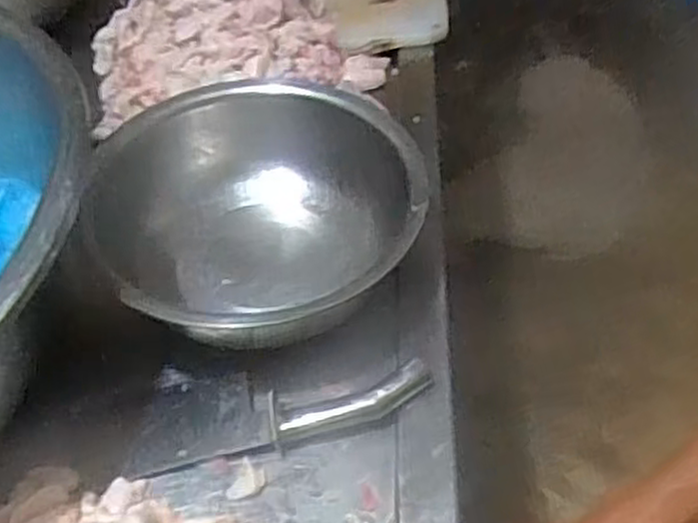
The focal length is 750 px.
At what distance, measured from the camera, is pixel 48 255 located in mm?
540

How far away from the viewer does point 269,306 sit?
80.6 centimetres

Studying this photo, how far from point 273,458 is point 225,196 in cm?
33.7

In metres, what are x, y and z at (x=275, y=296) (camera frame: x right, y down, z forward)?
(-0.080, 0.038, 0.813)

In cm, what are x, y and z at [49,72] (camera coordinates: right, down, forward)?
(-31.4, -19.8, 79.2)

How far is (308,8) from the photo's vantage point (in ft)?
3.681

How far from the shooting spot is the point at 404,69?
3.570 ft

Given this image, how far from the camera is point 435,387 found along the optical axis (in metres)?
0.678

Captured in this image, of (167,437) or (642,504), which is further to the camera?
(167,437)

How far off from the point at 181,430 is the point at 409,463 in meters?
0.207

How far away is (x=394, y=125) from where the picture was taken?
88.0 cm

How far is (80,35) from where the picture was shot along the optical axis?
3.421 ft

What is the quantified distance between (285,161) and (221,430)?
33.7 cm

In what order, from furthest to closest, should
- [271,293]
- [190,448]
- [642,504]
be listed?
1. [271,293]
2. [190,448]
3. [642,504]

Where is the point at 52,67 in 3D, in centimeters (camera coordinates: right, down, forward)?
(-30.8, -20.2, 78.5)

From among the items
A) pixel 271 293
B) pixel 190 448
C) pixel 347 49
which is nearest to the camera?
pixel 190 448

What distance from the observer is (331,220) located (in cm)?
86.0

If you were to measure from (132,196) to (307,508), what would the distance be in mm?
392

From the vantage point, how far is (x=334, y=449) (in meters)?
0.680

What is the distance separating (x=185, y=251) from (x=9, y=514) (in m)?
0.334

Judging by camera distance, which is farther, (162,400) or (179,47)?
(179,47)

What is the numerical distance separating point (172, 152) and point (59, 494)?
0.390 meters
